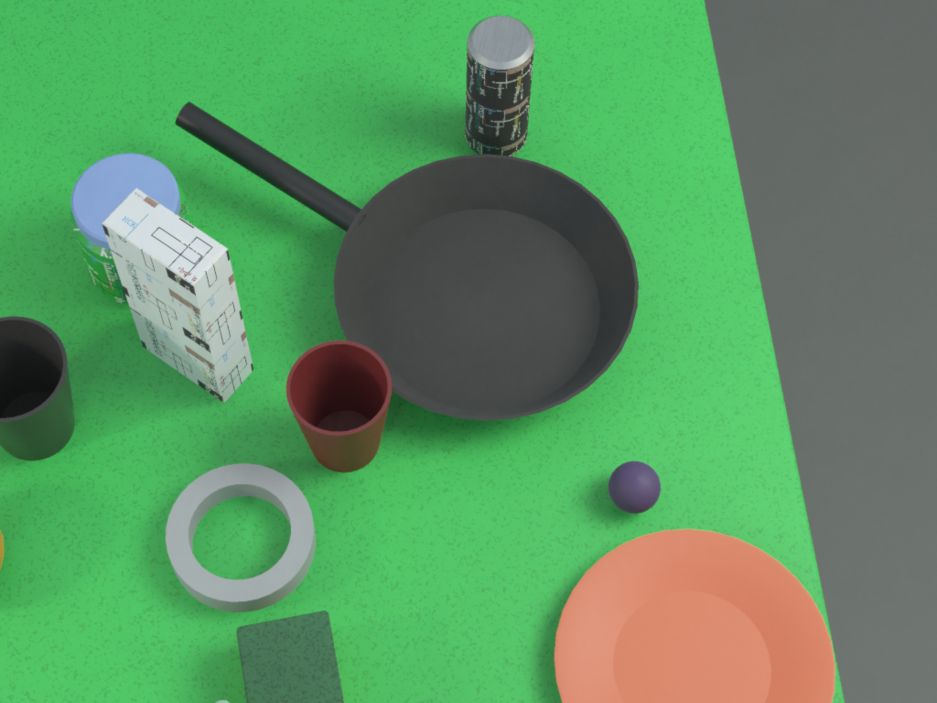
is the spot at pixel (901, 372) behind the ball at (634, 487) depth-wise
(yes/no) yes
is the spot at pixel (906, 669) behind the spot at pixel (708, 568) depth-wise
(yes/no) yes
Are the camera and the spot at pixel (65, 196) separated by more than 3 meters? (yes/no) no
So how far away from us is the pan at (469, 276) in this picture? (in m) 1.40 meters
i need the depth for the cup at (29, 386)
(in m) 1.34 meters
